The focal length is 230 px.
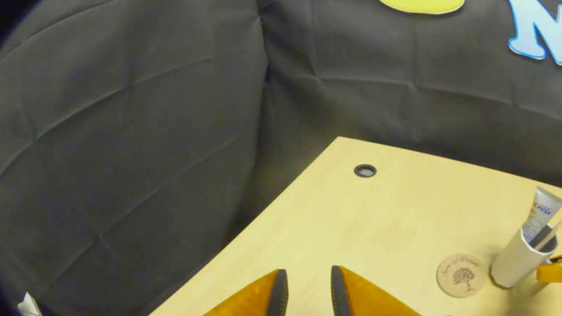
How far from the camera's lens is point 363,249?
315 mm

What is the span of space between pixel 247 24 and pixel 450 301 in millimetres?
1185

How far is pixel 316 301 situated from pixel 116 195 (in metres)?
0.726

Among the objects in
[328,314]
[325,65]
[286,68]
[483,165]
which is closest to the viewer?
[328,314]

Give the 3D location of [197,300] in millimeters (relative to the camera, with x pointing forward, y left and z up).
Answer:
(269, 137, -243)

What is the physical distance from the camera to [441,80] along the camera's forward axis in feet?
1.832

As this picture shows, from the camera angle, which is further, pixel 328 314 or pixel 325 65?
pixel 325 65

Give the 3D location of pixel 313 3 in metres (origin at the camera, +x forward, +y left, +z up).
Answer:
(0.677, -0.099, 0.678)

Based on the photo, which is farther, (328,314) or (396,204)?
(396,204)

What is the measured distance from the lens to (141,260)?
70.3cm

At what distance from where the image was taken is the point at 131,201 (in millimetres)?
674

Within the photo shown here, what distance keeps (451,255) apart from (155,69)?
970mm

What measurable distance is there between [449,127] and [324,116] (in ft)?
1.642

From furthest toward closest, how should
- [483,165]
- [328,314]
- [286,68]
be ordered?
[286,68] → [483,165] → [328,314]

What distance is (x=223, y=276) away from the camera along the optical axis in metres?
0.309

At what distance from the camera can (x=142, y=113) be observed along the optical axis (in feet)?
2.175

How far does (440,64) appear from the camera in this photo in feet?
1.754

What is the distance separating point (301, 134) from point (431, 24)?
0.763 m

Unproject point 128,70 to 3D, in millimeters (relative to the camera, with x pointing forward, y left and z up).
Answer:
(577, 513, 330)

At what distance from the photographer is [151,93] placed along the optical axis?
0.669m

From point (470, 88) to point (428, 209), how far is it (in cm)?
50.0

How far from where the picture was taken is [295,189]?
19.20 inches

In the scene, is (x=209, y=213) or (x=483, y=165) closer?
(x=483, y=165)
